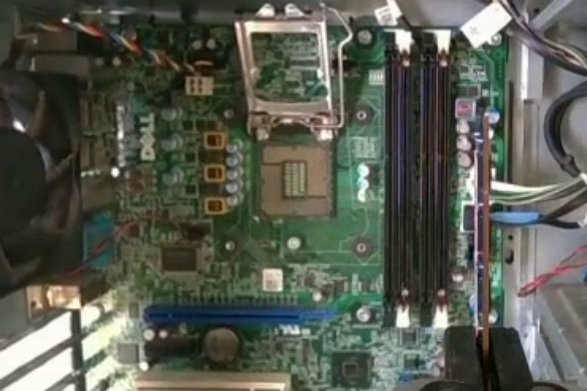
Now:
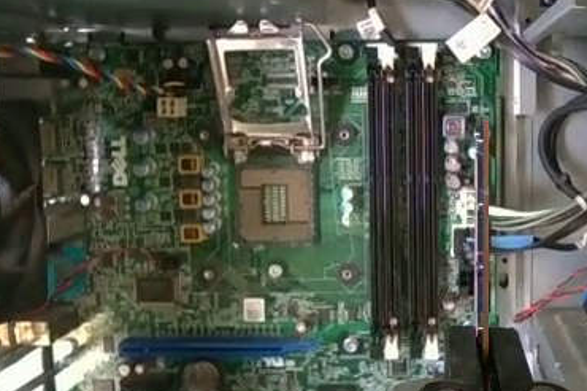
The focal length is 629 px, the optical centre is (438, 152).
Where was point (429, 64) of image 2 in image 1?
[443, 49]
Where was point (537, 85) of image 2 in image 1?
[543, 71]
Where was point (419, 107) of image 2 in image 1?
[433, 89]
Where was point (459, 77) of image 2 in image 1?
[471, 62]
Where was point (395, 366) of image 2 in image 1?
[405, 335]
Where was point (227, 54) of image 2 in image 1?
[253, 37]
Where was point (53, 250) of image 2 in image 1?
[86, 218]
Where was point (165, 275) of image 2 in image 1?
[189, 245]
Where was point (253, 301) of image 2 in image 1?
[271, 271]
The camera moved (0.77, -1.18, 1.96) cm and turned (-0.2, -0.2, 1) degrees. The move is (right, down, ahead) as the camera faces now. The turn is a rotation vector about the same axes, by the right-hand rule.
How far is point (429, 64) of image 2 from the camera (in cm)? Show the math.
Match in image 1: (443, 49)
Lens distortion: small
Without the rotation = (443, 49) rotated by (0.2, 0.2, -1) degrees = (443, 47)
Shift in y = 47 - 64 = -17 px
Pixels from centre = 47 - 152 = -105 px
Depth = (focal length * move down - pixels from centre * move ahead) / shift = (629 * (-1.18) - (-105) * 1.96) / (-17) = (-742.22 - (-205.8)) / (-17) = -536.42 / (-17) = 31.6 cm
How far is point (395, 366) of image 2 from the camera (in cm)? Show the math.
Match in image 1: (405, 335)
Lens distortion: small
Without the rotation = (405, 335) rotated by (0.2, 0.2, -1) degrees = (410, 333)
Shift in y = 333 - 366 = -33 px
Pixels from centre = 333 - 152 = 181 px
Depth = (focal length * move down - pixels from centre * move ahead) / shift = (629 * (-1.18) - 181 * 1.96) / (-33) = (-742.22 - 354.76) / (-33) = -1096.98 / (-33) = 33.2 cm
